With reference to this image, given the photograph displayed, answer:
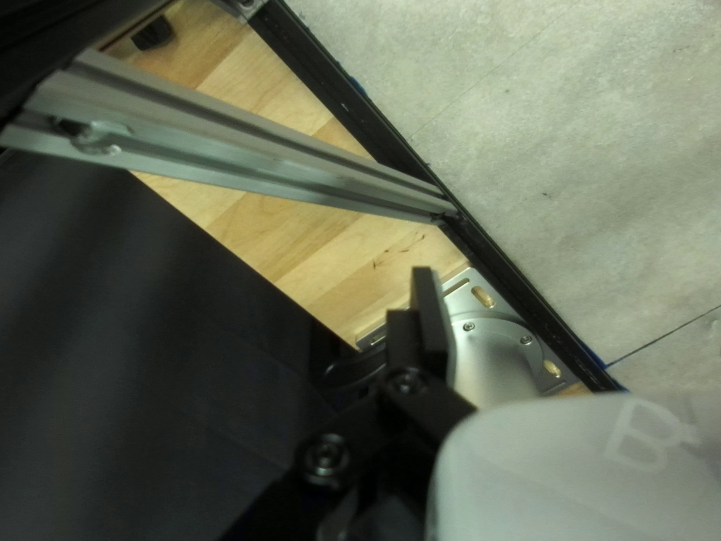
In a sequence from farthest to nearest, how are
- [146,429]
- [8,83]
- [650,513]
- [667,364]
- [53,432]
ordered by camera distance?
1. [667,364]
2. [146,429]
3. [53,432]
4. [8,83]
5. [650,513]

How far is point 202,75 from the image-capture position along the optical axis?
33.6cm

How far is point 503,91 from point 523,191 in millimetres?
78

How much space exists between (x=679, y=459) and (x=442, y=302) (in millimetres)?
63

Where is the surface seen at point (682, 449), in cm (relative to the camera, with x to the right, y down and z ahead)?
(4.3, 2.4, 7.2)

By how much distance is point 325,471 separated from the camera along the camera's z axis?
9.3 cm

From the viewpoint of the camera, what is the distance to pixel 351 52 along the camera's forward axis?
1.084ft

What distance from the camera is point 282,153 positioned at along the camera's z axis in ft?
0.607

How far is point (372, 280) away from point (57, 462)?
0.848 ft

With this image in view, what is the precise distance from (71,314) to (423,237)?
27.5 cm

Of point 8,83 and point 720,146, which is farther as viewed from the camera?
point 720,146

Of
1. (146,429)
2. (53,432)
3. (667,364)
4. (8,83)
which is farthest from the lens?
(667,364)

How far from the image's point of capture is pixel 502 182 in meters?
0.389

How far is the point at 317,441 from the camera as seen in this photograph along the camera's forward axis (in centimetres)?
9.8

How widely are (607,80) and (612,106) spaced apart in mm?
19

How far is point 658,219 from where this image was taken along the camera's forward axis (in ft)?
1.356

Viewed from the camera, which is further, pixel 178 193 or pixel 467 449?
pixel 178 193

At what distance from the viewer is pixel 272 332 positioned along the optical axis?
1.859 feet

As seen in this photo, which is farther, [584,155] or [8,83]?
[584,155]

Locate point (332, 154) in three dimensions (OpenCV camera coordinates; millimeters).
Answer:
(-12, -49, 226)

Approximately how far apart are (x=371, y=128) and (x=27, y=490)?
31.6cm

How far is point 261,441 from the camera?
54.2cm

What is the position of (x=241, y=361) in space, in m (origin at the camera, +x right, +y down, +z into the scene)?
(-0.117, 0.090, 0.527)
